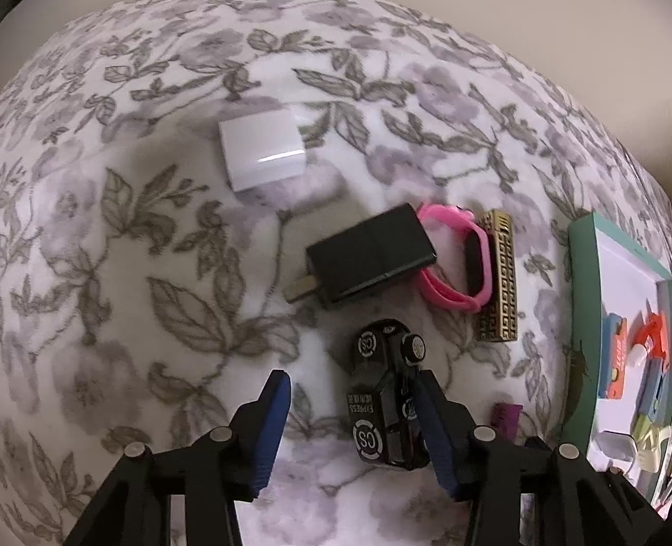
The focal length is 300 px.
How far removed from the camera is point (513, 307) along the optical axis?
0.149 meters

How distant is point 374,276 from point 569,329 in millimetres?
173

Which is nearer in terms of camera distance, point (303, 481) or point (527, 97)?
point (303, 481)

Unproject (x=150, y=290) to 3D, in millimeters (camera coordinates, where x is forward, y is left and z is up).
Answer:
(141, 101, -7)

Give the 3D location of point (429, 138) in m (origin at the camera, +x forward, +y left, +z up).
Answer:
(0.194, -0.065, 0.099)

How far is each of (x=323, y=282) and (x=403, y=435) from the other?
7.3cm

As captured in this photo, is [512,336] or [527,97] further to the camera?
[527,97]

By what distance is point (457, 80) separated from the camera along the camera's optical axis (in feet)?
0.718

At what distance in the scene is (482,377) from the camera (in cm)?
15.5

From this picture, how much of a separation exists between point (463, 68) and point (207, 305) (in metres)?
0.302

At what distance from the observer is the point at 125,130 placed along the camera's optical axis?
16.6 cm

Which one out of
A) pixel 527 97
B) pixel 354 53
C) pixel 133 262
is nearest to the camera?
pixel 133 262

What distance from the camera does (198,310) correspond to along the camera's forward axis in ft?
0.470

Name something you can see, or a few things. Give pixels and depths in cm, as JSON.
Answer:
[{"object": "floral blanket", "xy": [107, 267], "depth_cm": 14.0}, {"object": "toy car", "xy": [384, 400], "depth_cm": 11.5}]

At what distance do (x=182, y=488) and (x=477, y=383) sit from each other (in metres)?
0.158

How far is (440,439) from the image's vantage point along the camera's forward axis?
7.8cm

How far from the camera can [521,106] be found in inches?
9.04

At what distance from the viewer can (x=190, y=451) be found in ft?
0.221
